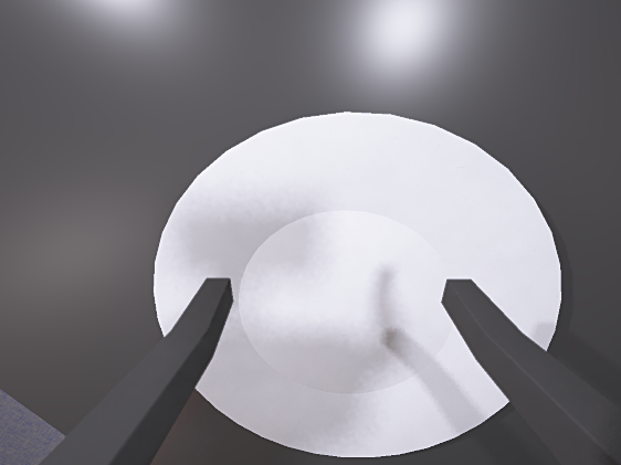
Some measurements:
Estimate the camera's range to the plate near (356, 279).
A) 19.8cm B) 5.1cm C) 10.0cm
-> A) 19.8cm
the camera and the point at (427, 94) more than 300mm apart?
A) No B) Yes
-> A) No
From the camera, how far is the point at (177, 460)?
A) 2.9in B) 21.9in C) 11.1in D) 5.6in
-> C) 11.1in
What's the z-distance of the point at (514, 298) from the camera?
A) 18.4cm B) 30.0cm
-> A) 18.4cm
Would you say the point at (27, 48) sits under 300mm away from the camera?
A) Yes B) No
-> A) Yes
